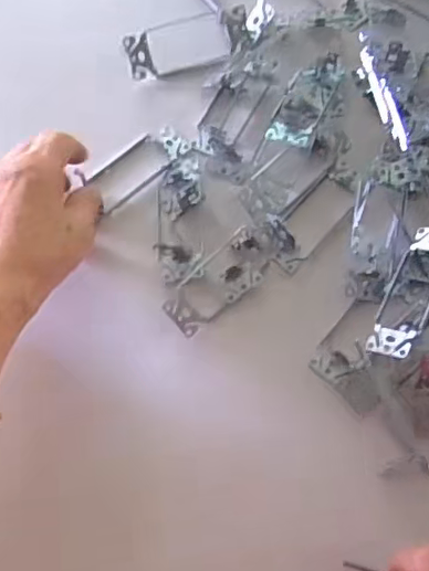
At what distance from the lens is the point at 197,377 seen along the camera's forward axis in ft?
1.544

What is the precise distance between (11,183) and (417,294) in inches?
11.67

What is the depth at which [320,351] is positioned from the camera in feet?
1.499

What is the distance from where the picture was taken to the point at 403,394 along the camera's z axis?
433 millimetres

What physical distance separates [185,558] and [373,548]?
5.36 inches

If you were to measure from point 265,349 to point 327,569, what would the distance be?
162mm

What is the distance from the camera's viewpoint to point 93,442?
462mm

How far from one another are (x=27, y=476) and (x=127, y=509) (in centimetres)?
7.5

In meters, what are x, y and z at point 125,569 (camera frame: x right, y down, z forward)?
(-0.065, 0.205, 0.438)

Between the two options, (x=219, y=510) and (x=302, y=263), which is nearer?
(x=219, y=510)

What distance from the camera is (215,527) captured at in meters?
0.442

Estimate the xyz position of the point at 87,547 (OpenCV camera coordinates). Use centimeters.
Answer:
(-9.2, 18.9, 44.1)

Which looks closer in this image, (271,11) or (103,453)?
(103,453)

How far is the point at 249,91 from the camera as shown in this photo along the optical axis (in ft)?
1.813

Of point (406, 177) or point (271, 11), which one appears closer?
point (406, 177)

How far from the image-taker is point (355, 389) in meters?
0.441

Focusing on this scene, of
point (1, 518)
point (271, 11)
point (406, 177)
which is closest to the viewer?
point (1, 518)

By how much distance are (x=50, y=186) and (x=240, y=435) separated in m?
0.216

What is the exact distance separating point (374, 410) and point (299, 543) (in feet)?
0.356

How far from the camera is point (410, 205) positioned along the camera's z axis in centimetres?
49.4

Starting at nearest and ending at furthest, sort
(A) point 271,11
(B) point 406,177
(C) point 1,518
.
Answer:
1. (C) point 1,518
2. (B) point 406,177
3. (A) point 271,11

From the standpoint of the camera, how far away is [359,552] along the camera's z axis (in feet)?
1.311

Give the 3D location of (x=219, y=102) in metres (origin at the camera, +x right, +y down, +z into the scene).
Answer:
(0.005, -0.154, 0.552)
